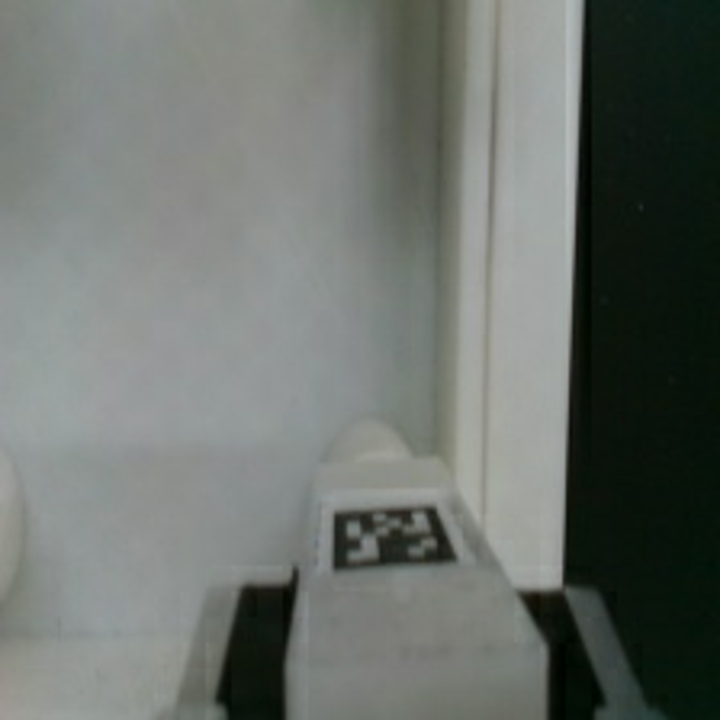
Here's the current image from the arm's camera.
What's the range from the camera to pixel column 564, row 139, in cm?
12.2 cm
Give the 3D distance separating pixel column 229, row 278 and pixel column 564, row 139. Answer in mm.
92 mm
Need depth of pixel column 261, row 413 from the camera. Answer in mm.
151 mm
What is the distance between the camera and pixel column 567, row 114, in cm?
12.2 cm
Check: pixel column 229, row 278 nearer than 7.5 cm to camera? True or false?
False
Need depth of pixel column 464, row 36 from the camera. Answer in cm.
12.6 cm
